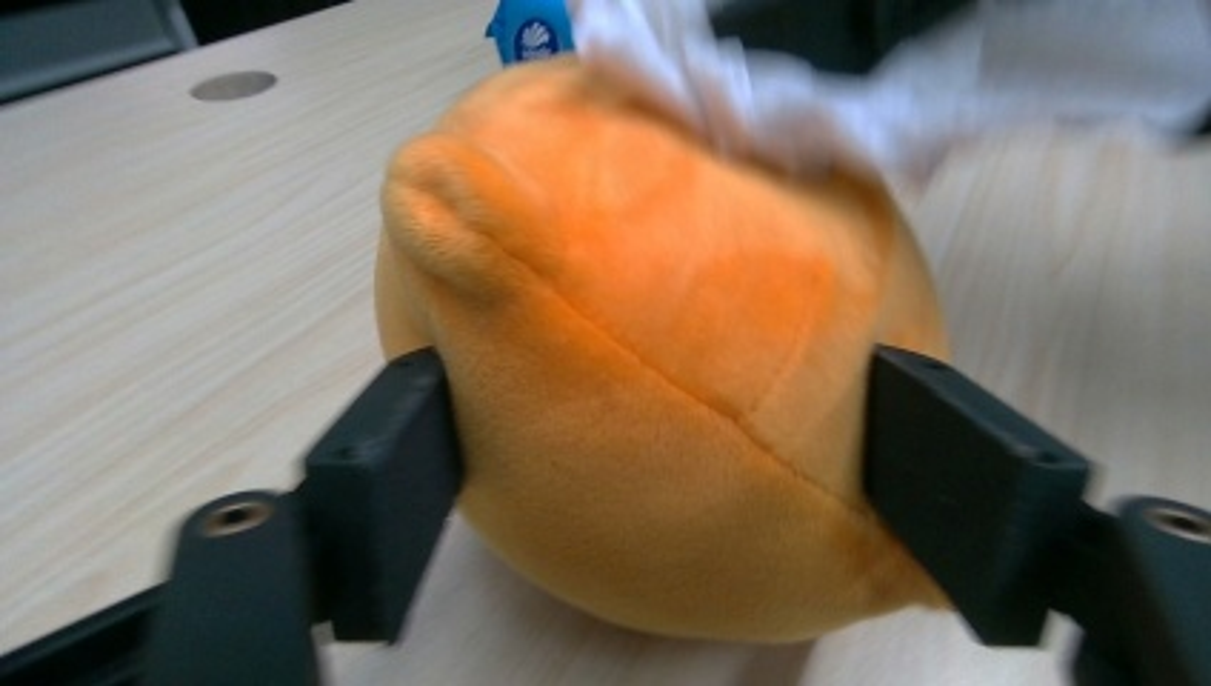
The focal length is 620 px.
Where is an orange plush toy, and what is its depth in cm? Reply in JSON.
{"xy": [652, 292], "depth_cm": 7.7}
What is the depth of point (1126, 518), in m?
0.065
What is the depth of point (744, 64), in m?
0.079
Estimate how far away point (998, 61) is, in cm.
9.5
